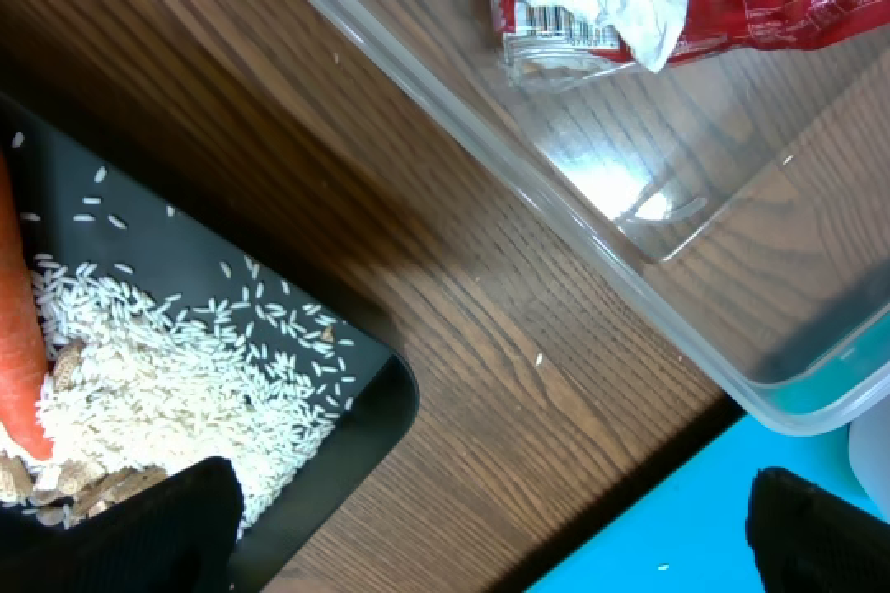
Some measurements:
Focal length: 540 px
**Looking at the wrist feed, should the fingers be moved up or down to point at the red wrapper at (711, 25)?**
up

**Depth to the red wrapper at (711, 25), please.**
roughly 159 millimetres

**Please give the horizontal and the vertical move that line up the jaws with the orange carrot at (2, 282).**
left 160 millimetres, up 1 millimetre

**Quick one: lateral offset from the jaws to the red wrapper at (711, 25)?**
right 65 millimetres

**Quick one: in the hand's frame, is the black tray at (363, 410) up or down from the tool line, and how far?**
down 65 millimetres

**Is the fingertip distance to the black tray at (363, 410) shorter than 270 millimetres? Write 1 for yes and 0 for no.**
1

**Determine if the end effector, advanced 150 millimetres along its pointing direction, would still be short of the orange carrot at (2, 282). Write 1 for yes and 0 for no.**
0

